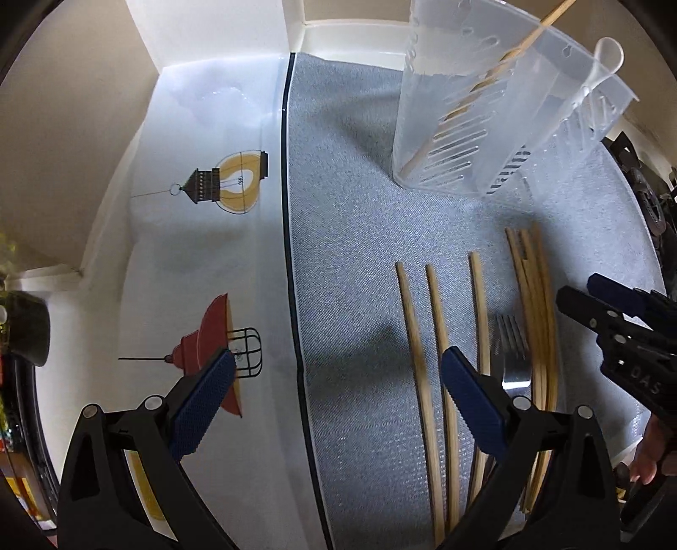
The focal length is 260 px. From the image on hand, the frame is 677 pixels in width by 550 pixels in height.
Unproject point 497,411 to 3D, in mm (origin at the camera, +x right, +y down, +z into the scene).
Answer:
(50, 42, 62)

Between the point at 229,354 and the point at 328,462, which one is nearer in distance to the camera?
the point at 229,354

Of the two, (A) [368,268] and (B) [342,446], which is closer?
(B) [342,446]

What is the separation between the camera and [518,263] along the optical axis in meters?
0.16

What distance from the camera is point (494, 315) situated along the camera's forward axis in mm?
153

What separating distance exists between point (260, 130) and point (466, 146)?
173mm

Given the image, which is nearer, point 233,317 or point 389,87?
point 233,317

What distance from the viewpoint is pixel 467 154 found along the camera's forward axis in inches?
5.50

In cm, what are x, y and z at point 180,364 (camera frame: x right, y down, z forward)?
(-10.3, 5.8, 14.2)

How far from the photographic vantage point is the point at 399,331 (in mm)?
153

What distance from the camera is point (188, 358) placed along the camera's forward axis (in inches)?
5.64

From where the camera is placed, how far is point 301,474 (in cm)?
12.1

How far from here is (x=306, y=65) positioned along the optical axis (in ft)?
0.61

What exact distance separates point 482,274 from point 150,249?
0.25 m

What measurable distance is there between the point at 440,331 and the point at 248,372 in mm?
120

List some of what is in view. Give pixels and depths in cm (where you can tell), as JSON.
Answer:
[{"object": "clear slotted utensil holder", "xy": [487, 110]}, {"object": "grey mat", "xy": [360, 262], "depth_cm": 16.7}, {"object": "dark jar", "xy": [21, 330]}, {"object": "white spoon", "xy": [605, 64]}, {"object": "metal fork", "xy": [514, 356], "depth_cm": 14.1}]

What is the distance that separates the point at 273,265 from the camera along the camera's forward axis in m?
0.17

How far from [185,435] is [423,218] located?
0.18 meters
